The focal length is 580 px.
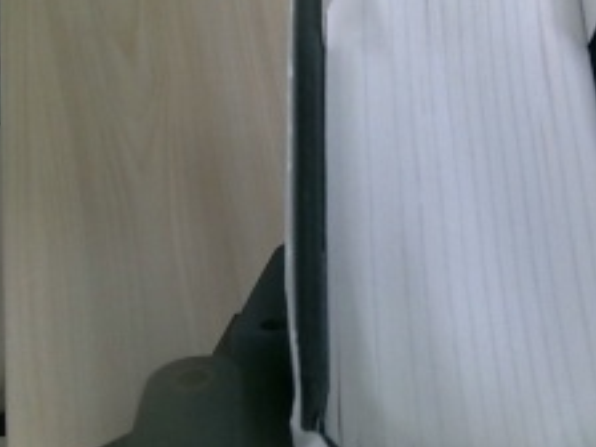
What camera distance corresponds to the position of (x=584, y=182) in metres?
0.073

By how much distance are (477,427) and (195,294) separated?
23.0 cm

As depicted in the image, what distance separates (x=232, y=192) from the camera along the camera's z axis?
0.305 meters

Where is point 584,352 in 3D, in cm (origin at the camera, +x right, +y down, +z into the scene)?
(3.6, 1.6, 6.7)

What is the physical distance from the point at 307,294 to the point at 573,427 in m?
0.037

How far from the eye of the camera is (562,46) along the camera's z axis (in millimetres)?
79

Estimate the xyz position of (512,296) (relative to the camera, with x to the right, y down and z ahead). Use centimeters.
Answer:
(2.8, 0.9, 7.1)

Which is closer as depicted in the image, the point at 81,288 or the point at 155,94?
the point at 81,288

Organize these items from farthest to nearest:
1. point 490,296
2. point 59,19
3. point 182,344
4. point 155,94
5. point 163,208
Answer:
point 59,19
point 155,94
point 163,208
point 182,344
point 490,296

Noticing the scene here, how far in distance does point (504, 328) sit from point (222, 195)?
9.65 inches

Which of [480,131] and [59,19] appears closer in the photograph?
[480,131]

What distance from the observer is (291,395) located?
0.250 ft

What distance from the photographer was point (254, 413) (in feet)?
0.235

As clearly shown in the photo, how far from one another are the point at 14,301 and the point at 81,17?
0.555 ft

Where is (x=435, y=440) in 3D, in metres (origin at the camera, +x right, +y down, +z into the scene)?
(0.017, 0.027, 0.068)

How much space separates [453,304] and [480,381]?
1.0cm

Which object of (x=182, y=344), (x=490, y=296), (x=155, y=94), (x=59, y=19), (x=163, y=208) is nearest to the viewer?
(x=490, y=296)

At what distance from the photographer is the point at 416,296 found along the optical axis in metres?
0.073

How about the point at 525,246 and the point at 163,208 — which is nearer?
the point at 525,246

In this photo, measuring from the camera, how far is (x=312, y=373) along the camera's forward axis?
0.074m

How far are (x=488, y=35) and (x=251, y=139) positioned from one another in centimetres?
24.2

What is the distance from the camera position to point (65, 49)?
1.158 feet

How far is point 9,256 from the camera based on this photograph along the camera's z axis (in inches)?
12.04
